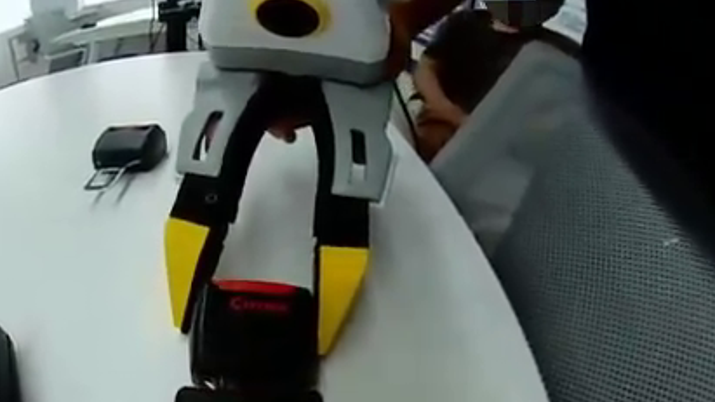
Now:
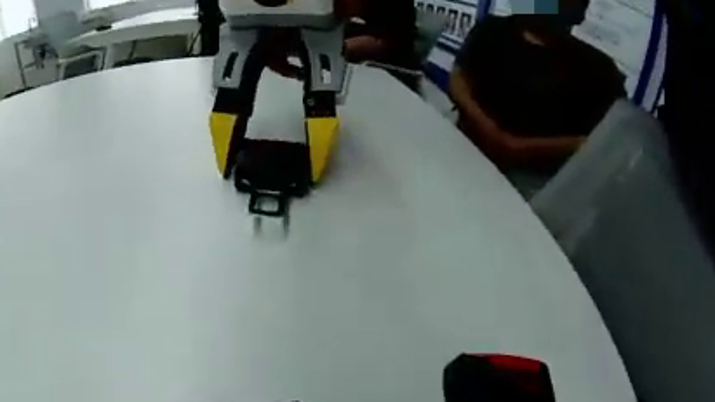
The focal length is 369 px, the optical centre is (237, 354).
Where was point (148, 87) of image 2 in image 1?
[87, 84]
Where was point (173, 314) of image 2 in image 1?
[14, 262]
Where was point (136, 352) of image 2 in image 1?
out of view
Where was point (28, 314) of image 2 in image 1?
out of view
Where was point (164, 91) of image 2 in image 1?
[97, 87]
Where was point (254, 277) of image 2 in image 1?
[81, 231]
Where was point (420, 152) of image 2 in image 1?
hidden
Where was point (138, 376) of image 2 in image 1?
out of view
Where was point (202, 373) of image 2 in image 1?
[16, 303]
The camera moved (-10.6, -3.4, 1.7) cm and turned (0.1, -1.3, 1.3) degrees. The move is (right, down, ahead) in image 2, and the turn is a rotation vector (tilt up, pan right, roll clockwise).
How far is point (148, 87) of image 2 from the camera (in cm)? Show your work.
Match in image 1: (87, 84)
Lens distortion: too large to triangulate
Estimated depth ≈ 40.4 cm
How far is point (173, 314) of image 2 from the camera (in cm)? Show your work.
Match in image 1: (14, 262)
Lens distortion: too large to triangulate
Estimated depth ≈ 18.3 cm
